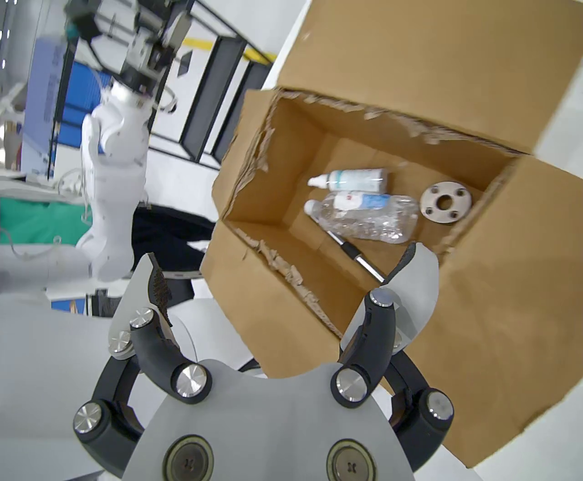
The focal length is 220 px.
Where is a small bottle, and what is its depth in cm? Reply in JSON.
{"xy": [352, 179], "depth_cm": 36.2}
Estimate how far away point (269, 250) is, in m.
0.35
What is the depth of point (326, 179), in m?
0.40
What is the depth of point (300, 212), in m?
0.48
